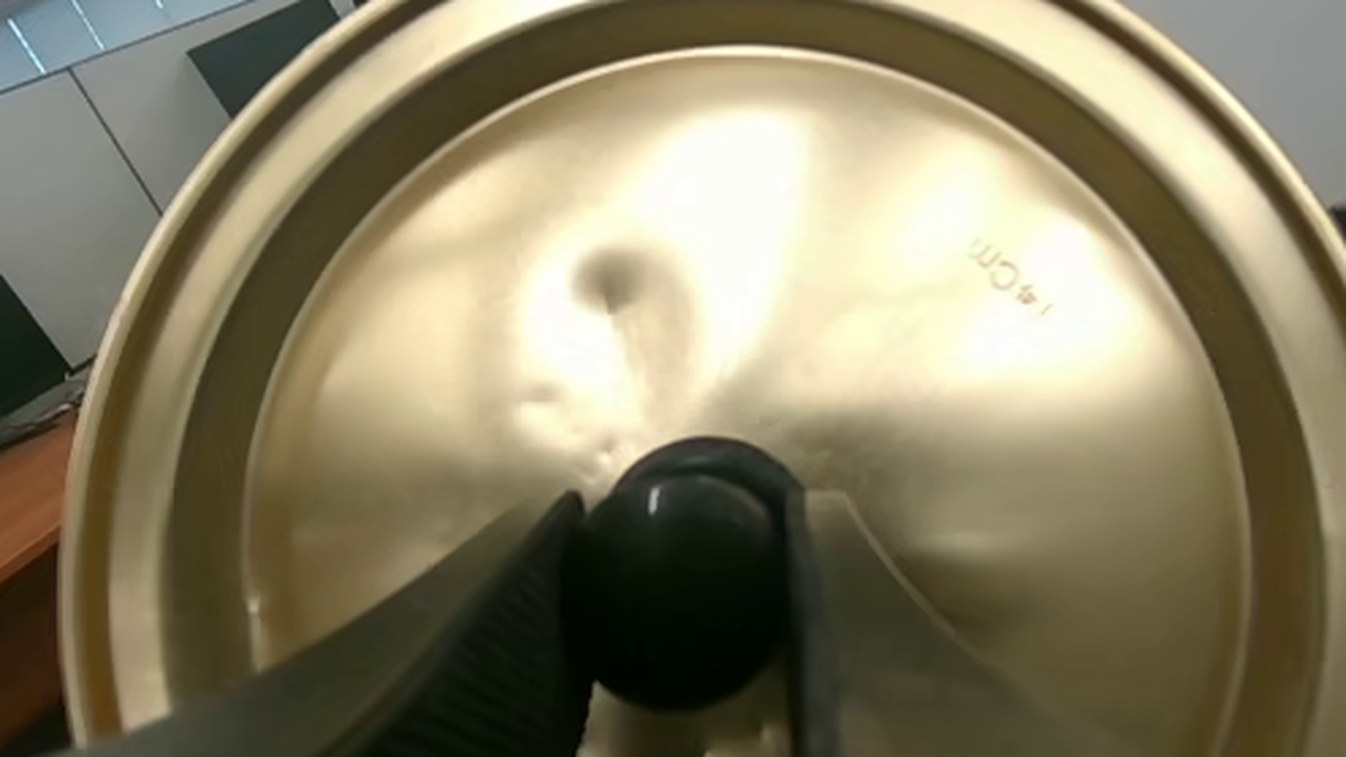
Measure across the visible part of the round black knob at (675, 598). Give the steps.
True span ≈ 3.0 cm
Endpoints: (675, 446), (675, 709)
Span in the image = 709 − 446 = 263 px
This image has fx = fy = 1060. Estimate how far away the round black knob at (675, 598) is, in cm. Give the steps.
Depth = focal length × true span / span in the image = 1060 × 3.0 / 263 = 12.1 cm
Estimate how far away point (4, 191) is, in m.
2.12
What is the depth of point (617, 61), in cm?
15.3
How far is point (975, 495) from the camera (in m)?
0.14
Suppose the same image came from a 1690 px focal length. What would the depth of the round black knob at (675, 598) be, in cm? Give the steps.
Depth = focal length × true span / span in the image = 1690 × 3.0 / 263 = 19.3 cm
